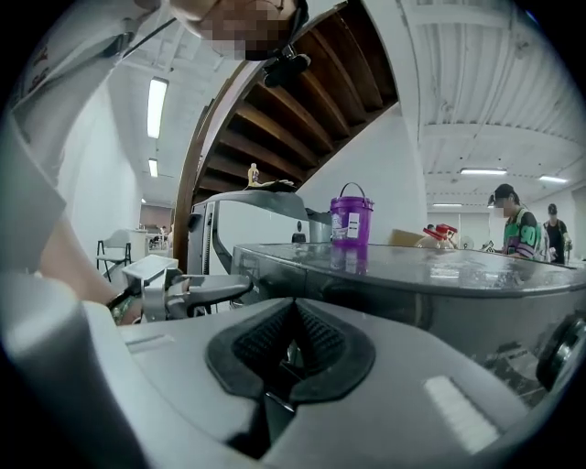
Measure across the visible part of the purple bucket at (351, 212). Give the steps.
Actual size ≈ 13.6 cm
Opposite edges: (332, 214), (370, 214)
Size in pixels = 370 - 332 = 38 px
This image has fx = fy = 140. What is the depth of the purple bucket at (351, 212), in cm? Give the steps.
Depth = focal length * actual size / size in pixels = 140 * 13.6 / 38 = 50.1 cm
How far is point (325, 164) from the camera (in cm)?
169.3
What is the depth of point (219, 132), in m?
0.884
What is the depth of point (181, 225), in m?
1.162
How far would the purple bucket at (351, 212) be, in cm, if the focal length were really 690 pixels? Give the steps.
Depth = focal length * actual size / size in pixels = 690 * 13.6 / 38 = 246.9 cm
